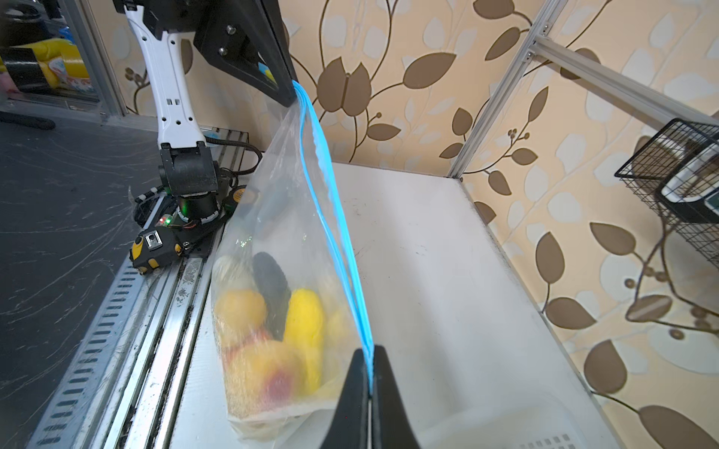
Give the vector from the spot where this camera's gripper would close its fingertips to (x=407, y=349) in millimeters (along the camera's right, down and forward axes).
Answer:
(70, 172, 360)

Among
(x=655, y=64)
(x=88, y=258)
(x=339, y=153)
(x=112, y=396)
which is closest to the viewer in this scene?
(x=112, y=396)

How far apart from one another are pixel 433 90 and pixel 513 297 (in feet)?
1.902

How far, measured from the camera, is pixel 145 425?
304 millimetres

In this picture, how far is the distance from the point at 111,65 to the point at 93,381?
0.640 metres

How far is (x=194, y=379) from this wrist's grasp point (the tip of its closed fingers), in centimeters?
38.1

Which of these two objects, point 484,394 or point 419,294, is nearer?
point 484,394

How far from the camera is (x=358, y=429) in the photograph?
0.061 metres

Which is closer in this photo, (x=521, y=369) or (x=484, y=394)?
(x=484, y=394)

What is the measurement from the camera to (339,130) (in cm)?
78.5

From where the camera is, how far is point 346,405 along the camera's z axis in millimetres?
67

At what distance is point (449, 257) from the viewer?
2.112 feet

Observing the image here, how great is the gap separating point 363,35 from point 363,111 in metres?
0.182

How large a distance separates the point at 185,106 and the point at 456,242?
2.120ft

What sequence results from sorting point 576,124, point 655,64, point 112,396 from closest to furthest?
point 112,396
point 655,64
point 576,124

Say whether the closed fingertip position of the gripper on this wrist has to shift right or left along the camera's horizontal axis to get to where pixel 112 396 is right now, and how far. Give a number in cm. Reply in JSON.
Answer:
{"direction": "left", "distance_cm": 31.7}

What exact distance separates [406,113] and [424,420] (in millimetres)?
720

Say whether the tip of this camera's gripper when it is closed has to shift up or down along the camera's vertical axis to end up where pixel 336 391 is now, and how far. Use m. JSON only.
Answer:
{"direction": "down", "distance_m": 0.090}

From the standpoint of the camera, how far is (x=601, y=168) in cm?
53.2

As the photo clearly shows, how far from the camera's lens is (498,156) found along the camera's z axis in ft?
2.613

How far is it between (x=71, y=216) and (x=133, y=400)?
0.333 metres

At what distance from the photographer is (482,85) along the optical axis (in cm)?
76.7

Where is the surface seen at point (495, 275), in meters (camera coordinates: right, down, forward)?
(0.325, 0.140, 0.649)

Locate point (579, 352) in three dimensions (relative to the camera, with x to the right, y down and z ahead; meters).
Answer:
(0.460, 0.276, 0.549)

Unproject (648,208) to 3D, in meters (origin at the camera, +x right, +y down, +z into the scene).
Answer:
(0.511, -0.016, 0.459)

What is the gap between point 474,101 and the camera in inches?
31.57

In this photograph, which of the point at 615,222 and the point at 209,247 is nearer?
the point at 209,247
